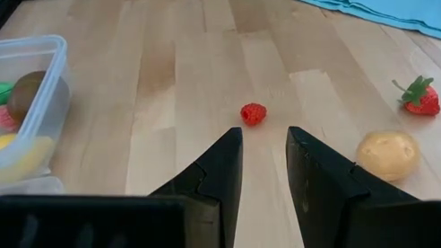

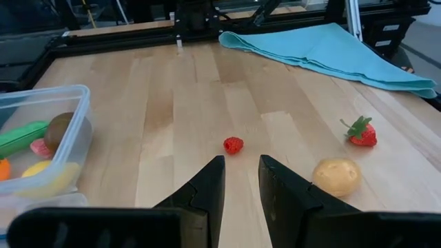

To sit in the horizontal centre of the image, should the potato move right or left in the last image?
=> Left
